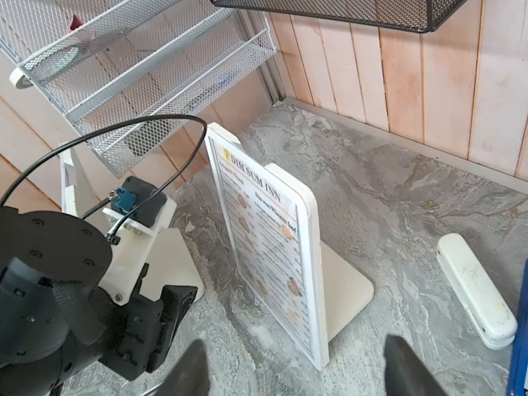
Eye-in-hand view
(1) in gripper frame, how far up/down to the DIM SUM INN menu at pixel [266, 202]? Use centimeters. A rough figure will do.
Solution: 7 centimeters down.
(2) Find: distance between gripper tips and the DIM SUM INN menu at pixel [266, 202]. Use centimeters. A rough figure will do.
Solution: 20 centimeters.
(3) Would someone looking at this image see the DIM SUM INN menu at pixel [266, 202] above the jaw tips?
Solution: Yes.
